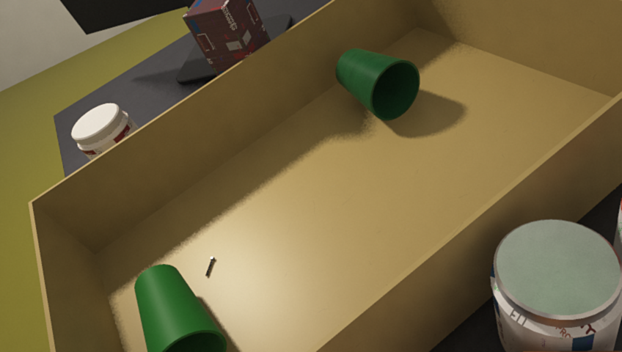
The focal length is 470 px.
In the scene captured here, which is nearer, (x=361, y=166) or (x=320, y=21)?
(x=361, y=166)

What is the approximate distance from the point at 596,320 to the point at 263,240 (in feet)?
1.16

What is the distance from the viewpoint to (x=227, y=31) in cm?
61.3

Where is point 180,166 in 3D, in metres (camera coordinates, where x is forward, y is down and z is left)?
(0.644, -0.013, 0.181)

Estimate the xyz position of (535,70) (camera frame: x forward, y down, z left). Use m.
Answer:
(0.586, -0.132, -0.282)

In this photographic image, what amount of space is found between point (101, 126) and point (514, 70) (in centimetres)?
57.5

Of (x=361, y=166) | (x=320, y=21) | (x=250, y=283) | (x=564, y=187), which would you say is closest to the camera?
(x=564, y=187)

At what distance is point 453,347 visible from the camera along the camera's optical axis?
1.306 ft

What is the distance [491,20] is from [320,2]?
0.42 m

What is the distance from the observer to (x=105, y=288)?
589 mm

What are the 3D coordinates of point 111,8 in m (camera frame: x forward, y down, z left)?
(0.887, -0.319, 0.381)

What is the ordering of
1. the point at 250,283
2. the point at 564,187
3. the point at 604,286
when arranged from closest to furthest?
the point at 604,286
the point at 564,187
the point at 250,283

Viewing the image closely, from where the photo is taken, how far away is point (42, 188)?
7.015 feet

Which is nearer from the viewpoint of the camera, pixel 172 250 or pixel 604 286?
pixel 604 286

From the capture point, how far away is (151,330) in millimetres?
436

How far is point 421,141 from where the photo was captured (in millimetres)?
572

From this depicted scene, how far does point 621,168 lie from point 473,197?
0.13 m

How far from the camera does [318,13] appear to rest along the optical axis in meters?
0.64

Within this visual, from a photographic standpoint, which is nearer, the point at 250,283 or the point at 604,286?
the point at 604,286

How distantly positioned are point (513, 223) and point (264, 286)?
0.868ft

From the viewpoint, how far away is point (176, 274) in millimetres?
499

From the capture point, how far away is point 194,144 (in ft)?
2.10

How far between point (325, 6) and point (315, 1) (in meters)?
0.32
